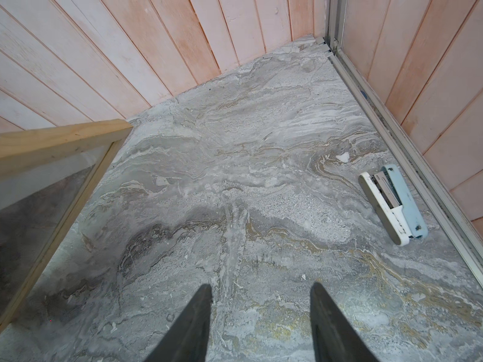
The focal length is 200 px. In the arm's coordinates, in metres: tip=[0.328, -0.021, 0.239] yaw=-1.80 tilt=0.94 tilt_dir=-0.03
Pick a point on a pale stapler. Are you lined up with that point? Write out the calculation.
Pale stapler: at (384, 186)
Where the gripper would land if lowered straight down: (299, 286)
Gap right in the image: about 0.135 m
Gap up in the image: about 0.122 m
Image right, in the arm's axes = (cos(yaw), sin(yaw)) = (cos(-1.80), sin(-1.80)) = (-0.227, -0.974)
Image up, in the arm's axes = (-sin(yaw), cos(yaw)) = (0.974, -0.227)
Move = gap right * image right + gap up * image up = 0.135 * (-0.227, -0.974) + 0.122 * (0.974, -0.227) = (0.088, -0.159) m
New position = tip + move = (0.328, -0.021) + (0.088, -0.159) = (0.416, -0.180) m
Length of the move = sqrt(0.088^2 + (-0.159)^2) = 0.182 m
Lined up (within 0.02 m)? 0.182 >= 0.02, so no
